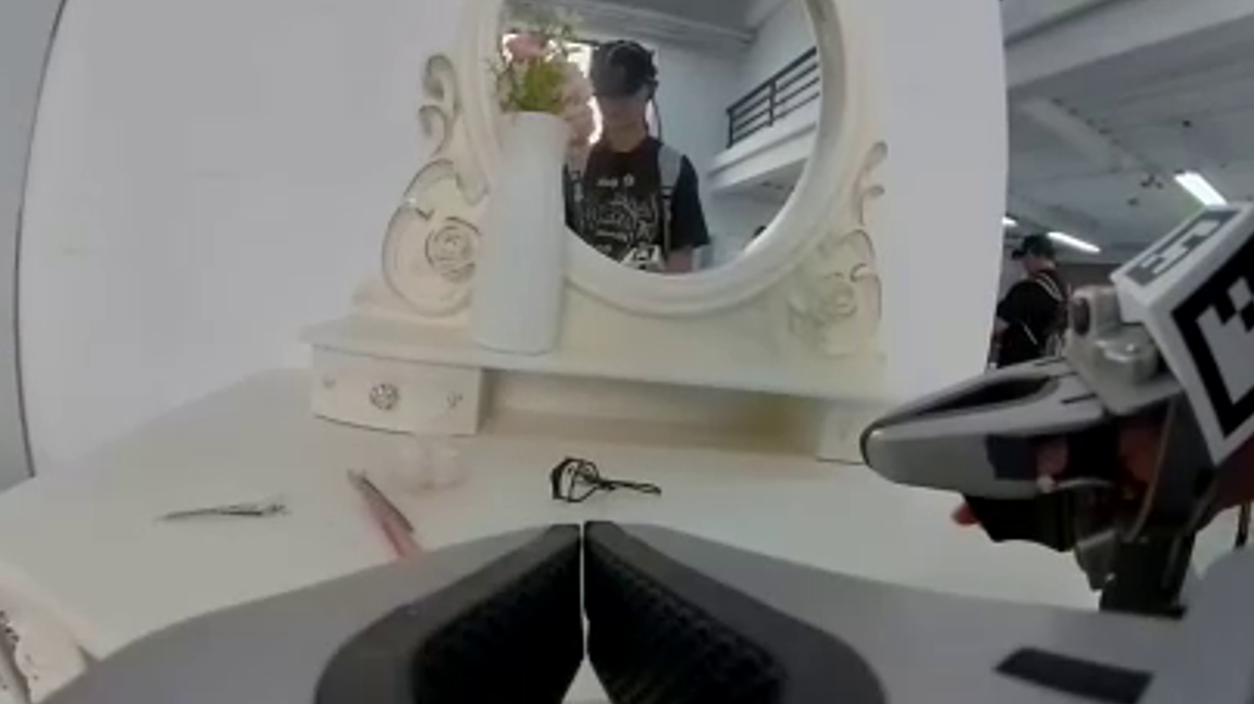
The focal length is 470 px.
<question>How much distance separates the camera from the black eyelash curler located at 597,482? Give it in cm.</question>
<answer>Roughly 36.6 centimetres from the viewpoint.</answer>
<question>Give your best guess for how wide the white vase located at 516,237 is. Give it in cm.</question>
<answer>My estimate is 8.4 centimetres.</answer>
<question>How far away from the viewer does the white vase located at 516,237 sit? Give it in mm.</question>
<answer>It's about 447 millimetres away.</answer>
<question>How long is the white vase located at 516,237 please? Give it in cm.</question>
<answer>23.2 centimetres, roughly.</answer>
